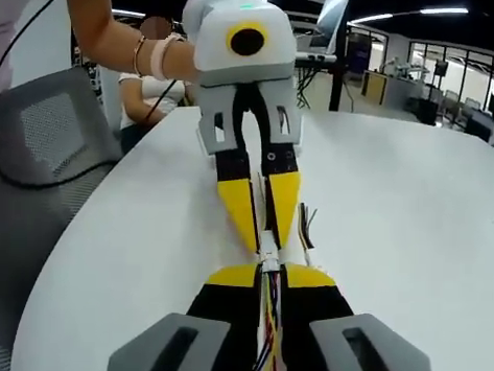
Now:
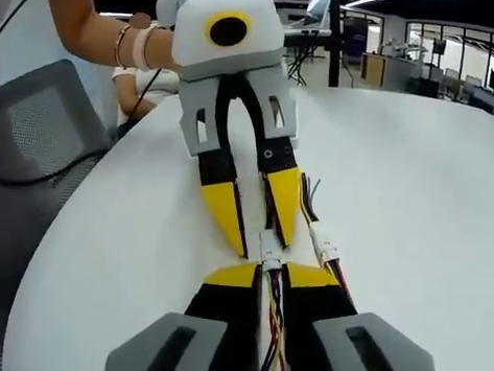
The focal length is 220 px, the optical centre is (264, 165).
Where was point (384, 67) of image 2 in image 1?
[385, 86]
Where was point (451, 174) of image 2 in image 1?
[436, 206]
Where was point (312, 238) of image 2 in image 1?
[307, 261]
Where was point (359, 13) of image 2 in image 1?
[364, 30]
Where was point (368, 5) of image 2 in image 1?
[373, 23]
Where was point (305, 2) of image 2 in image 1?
[312, 17]
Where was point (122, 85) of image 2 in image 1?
[128, 88]
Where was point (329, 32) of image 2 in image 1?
[334, 58]
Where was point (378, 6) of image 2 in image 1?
[383, 24]
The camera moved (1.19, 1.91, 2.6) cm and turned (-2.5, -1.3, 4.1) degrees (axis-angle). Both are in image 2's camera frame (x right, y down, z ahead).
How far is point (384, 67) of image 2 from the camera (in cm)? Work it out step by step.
Match in image 1: (385, 86)
Lens distortion: too large to triangulate
Estimated depth ≈ 368.5 cm
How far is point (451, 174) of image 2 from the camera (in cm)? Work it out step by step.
Match in image 1: (436, 206)
Lens distortion: too large to triangulate
Estimated depth ≈ 19.9 cm
